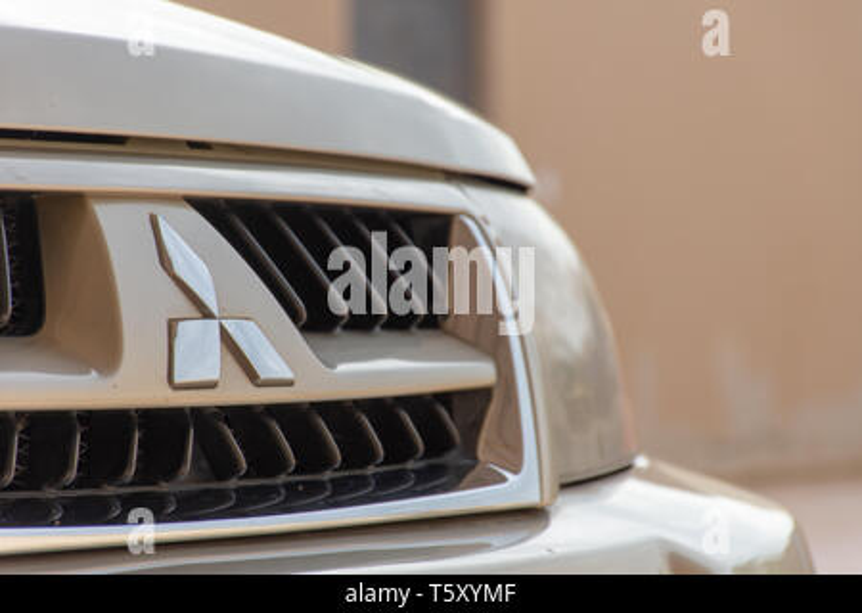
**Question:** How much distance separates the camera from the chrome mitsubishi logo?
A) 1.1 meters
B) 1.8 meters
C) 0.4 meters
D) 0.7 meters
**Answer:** A

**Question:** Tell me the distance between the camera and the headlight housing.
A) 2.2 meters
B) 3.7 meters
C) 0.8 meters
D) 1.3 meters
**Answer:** D

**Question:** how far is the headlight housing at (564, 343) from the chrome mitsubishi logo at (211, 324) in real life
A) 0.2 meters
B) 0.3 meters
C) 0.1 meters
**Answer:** B

